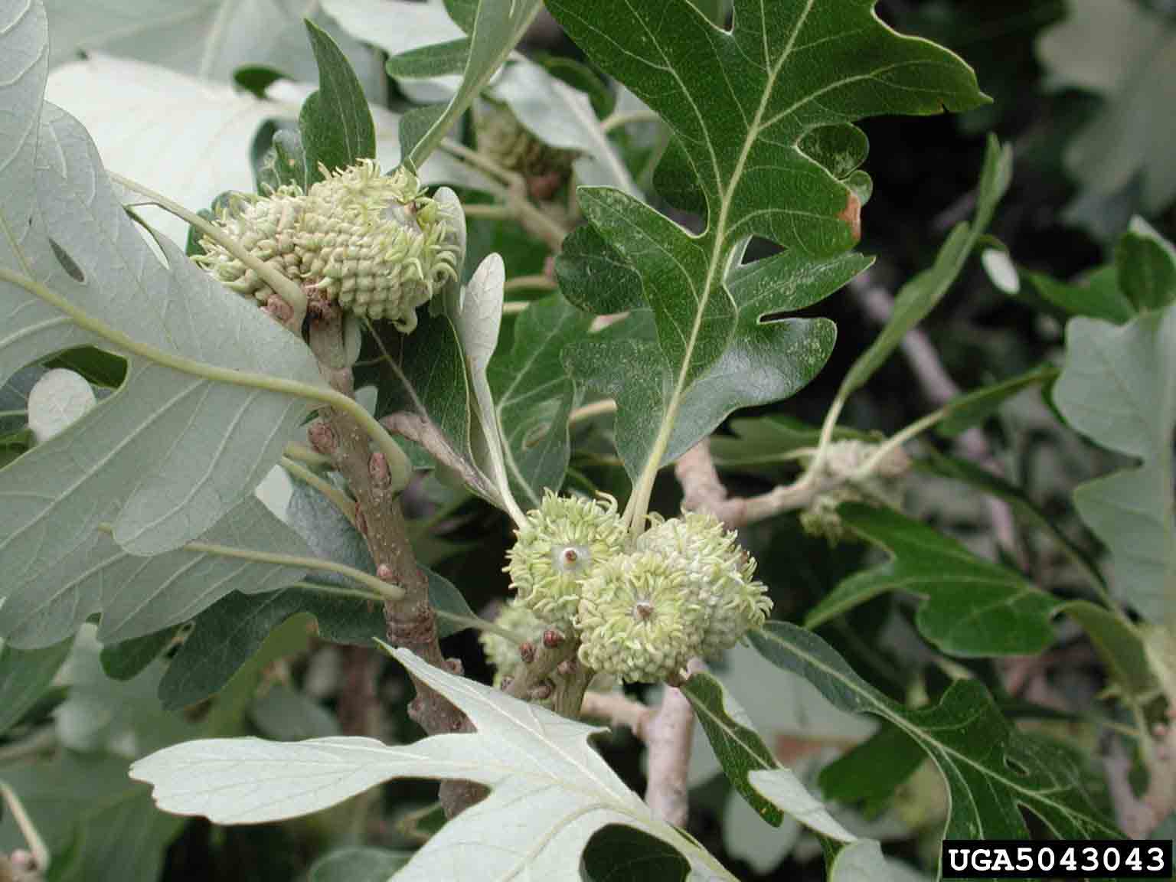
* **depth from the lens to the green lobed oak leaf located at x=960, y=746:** 0.359 m
